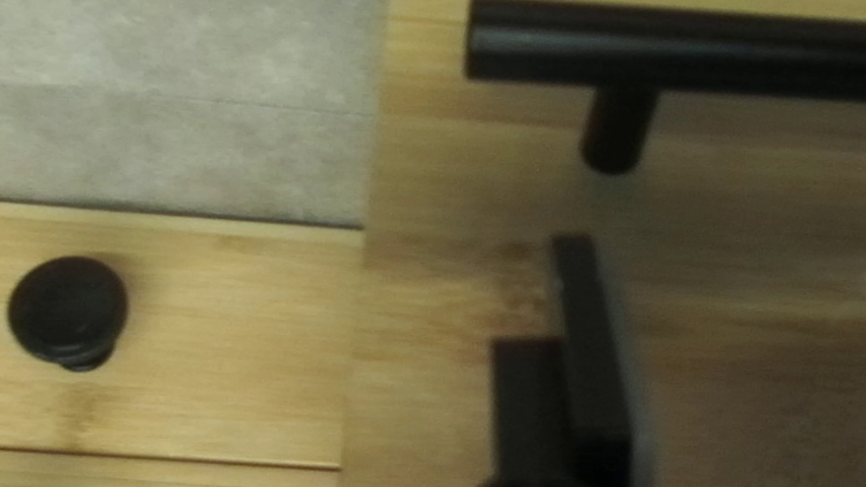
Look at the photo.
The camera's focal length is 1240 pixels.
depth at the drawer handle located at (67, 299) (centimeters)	34.2
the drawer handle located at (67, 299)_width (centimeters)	3.2
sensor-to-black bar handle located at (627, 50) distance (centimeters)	18.3
